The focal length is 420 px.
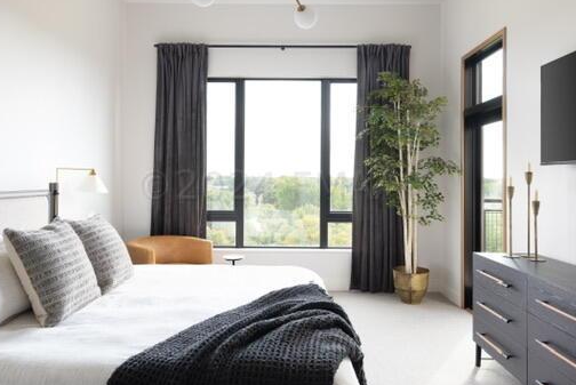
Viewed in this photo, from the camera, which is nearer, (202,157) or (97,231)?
(97,231)

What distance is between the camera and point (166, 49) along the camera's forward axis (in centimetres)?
440

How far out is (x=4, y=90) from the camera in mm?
2500

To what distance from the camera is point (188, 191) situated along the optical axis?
4.44m

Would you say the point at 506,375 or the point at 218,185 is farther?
the point at 218,185

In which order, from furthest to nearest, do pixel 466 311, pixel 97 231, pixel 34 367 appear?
1. pixel 466 311
2. pixel 97 231
3. pixel 34 367

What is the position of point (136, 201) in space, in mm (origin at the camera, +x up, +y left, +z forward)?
(-98, 1639, 4508)

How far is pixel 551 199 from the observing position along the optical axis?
268cm

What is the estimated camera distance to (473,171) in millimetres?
4021

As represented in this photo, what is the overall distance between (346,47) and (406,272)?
244cm

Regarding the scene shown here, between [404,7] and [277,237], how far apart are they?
2849 mm

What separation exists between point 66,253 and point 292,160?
2956mm

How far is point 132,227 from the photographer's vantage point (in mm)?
4529

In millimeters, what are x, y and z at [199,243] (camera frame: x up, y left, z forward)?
(-500, 865, 4080)

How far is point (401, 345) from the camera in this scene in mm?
3132

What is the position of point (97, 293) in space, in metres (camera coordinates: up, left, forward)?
(-0.52, 0.99, 2.17)

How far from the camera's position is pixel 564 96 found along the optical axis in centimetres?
246

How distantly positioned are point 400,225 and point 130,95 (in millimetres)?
3220

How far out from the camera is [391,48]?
174 inches

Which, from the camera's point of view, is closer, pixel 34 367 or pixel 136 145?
pixel 34 367

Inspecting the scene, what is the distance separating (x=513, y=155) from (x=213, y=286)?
94.1 inches

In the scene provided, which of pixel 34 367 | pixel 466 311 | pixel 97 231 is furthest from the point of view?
pixel 466 311

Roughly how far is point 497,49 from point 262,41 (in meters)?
2.30
